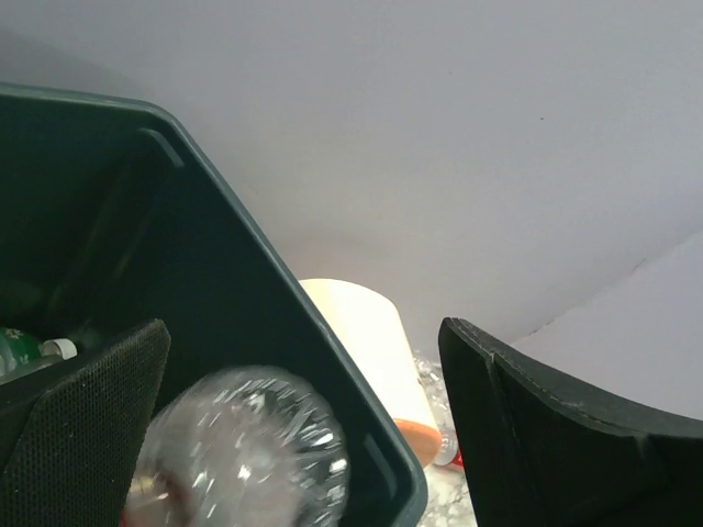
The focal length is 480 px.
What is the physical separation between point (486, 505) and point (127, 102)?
0.31 metres

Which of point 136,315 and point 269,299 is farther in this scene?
point 136,315

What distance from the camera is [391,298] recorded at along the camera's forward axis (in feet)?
2.40

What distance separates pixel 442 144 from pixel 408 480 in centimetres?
33.6

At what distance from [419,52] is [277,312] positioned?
0.24 meters

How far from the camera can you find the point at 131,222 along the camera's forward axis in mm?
353

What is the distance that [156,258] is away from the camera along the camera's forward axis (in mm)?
348

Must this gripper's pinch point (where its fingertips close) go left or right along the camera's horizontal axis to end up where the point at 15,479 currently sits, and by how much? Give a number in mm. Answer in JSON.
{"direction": "left", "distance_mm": 38}

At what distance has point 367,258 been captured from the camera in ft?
2.04

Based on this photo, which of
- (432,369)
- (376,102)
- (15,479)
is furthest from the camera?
(432,369)

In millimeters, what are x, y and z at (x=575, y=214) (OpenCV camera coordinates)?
(321, -70, 704)

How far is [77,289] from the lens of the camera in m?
0.40

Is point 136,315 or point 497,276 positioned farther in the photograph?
point 497,276

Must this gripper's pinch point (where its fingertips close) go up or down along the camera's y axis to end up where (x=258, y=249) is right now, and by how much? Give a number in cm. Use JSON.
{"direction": "up", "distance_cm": 2.9}

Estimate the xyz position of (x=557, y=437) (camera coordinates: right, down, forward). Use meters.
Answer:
(0.034, 0.029, 0.079)

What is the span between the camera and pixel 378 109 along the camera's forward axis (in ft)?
1.40

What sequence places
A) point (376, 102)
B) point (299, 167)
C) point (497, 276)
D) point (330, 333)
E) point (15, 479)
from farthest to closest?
point (497, 276), point (299, 167), point (376, 102), point (330, 333), point (15, 479)

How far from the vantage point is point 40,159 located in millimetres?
288

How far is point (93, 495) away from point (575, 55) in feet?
1.64

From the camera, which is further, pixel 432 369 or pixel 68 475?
pixel 432 369

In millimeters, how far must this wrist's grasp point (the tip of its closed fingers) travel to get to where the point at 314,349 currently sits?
155

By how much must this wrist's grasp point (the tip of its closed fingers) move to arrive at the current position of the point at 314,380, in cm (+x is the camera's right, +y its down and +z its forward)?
(-0.8, 5.4, 15.2)

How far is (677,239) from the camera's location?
0.91 metres

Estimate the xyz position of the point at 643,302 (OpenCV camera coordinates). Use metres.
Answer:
(0.576, 0.078, 0.968)

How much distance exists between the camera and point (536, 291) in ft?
2.95

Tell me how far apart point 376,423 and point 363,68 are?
0.899ft

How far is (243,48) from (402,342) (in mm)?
343
